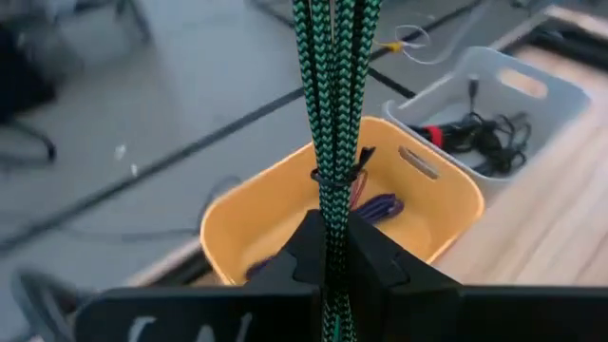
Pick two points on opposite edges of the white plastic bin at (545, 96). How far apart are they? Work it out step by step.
True span: about 14.4 cm
Edge pixels: (452, 71), (534, 155)
Span in the image = sqrt((534 - 452)^2 + (155 - 71)^2) = 117 px
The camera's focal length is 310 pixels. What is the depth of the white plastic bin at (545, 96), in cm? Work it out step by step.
Depth = focal length * true span / span in the image = 310 * 14.4 / 117 = 38.2 cm
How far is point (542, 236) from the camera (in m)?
0.31
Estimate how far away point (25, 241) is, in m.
1.24
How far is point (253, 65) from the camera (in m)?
2.07
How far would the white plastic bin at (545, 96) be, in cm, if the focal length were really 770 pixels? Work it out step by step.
Depth = focal length * true span / span in the image = 770 * 14.4 / 117 = 94.8 cm
